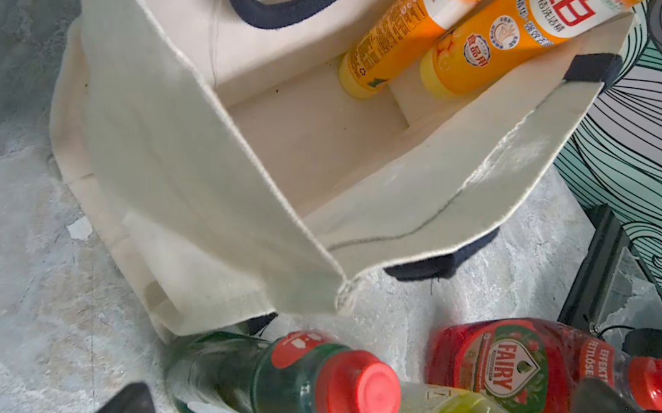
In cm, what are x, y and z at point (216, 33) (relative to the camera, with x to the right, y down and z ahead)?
(-7.5, -10.9, 27.5)

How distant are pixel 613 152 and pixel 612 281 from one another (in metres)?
0.188

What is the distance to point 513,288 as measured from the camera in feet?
1.694

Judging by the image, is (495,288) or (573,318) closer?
(495,288)

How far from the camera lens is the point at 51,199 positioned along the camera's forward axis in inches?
12.19

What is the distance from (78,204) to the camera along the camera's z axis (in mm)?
315

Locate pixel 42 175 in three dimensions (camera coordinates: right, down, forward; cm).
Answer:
(-20.1, -2.3, 31.0)

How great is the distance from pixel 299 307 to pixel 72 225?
0.233 m

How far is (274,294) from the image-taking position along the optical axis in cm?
17.3

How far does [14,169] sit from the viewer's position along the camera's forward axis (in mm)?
303

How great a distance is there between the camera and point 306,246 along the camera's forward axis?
0.126 meters

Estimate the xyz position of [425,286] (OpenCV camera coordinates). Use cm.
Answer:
(10.1, 7.7, 44.8)

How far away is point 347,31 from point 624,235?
593 mm

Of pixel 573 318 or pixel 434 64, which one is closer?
pixel 434 64

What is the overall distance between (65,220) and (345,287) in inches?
10.45

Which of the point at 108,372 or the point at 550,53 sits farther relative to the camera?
the point at 108,372

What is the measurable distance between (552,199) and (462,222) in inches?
20.44

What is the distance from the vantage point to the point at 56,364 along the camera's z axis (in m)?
0.293

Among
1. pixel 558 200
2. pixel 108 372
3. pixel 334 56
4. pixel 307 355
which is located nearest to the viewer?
pixel 307 355

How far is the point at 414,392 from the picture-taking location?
31.0 cm

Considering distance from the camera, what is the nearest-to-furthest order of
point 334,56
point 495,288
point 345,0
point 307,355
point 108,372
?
point 307,355 → point 108,372 → point 345,0 → point 334,56 → point 495,288

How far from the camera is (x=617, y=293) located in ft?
2.008

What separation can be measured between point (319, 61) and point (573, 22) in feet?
0.784
